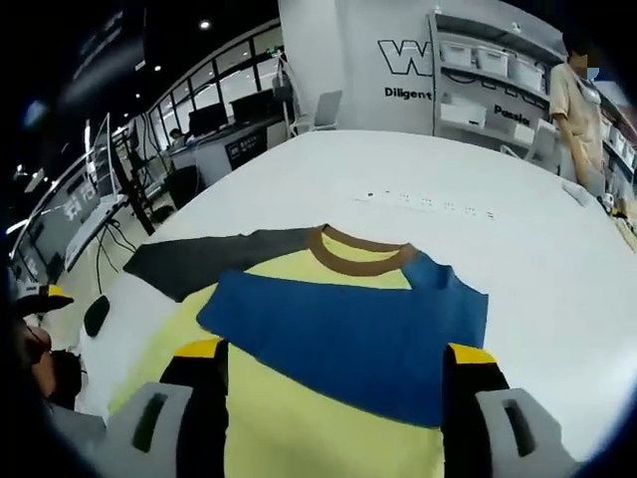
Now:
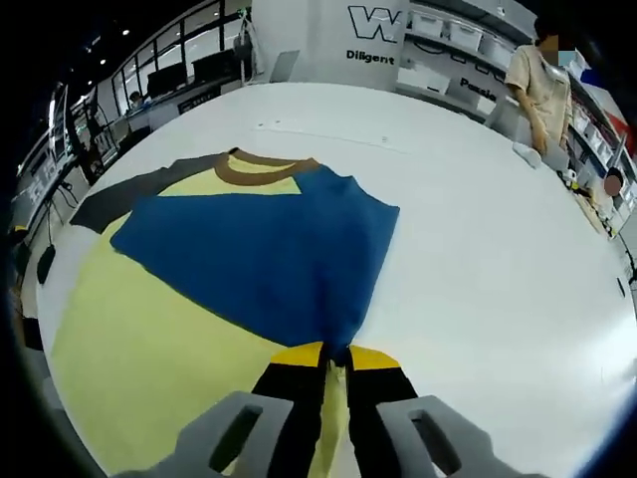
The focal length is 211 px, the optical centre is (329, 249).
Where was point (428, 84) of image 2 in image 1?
[469, 118]
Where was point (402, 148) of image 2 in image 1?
[503, 224]
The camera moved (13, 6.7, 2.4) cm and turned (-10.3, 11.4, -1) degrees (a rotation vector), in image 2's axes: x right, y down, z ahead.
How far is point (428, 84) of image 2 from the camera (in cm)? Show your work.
Same point in image 1: (469, 118)
Lens distortion: too large to triangulate
Depth by eye ~ 129.2 cm
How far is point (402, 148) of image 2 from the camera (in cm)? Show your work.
Same point in image 1: (503, 224)
Lens distortion: too large to triangulate
Depth by eye ~ 28.9 cm
